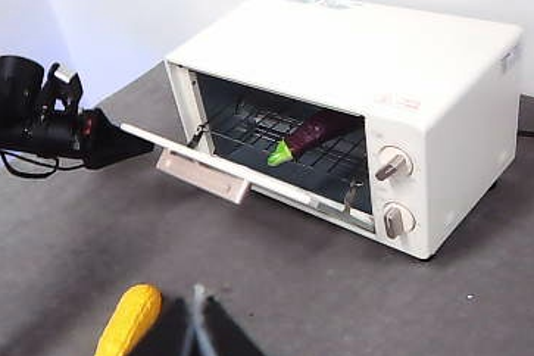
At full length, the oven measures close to 16 in.
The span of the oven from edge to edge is 11 in.
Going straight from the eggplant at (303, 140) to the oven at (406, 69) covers 5 in.
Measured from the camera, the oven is 27 in away.
